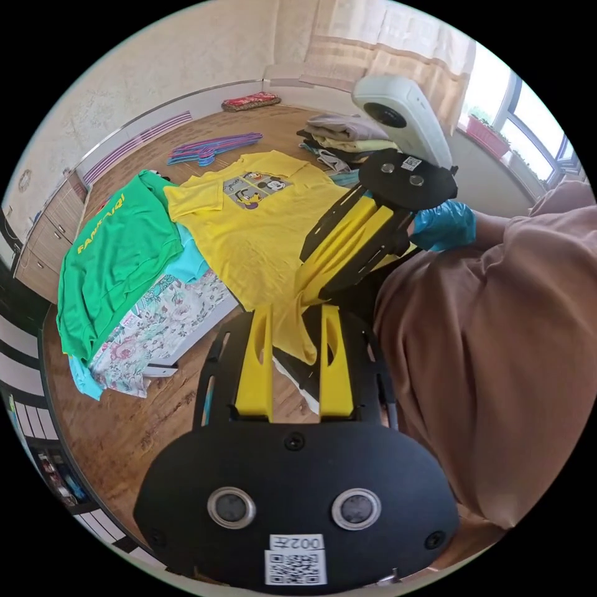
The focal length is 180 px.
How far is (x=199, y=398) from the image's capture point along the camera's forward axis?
0.06 metres

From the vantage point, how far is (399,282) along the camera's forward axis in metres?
0.21

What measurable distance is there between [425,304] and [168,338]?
0.67 meters

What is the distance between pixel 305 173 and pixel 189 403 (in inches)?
43.55

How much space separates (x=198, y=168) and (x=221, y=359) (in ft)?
2.66

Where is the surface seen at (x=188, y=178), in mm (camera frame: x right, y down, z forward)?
(-428, -468, 476)

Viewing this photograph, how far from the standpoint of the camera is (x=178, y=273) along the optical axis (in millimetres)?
322

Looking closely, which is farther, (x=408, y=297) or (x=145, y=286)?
(x=145, y=286)

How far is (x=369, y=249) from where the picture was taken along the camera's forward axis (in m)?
0.10

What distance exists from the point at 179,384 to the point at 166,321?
0.52 m

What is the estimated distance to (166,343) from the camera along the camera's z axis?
47.6 centimetres

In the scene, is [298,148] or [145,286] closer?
[145,286]

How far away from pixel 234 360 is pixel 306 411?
2.633ft

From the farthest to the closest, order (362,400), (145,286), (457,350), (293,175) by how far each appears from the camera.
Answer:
1. (293,175)
2. (145,286)
3. (457,350)
4. (362,400)

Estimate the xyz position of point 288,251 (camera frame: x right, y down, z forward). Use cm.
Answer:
(-2.5, -9.5, 31.4)

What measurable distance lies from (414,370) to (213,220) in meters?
0.48

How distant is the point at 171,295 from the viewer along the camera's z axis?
38.0 cm

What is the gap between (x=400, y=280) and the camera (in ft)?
0.71

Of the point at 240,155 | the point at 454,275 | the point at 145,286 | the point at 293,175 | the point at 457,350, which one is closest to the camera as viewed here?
the point at 457,350

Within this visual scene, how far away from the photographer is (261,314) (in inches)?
4.13

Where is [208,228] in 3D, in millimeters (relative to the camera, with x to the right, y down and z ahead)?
(-219, -176, 356)

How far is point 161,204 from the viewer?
13.87 inches

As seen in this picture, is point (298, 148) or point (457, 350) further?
point (298, 148)
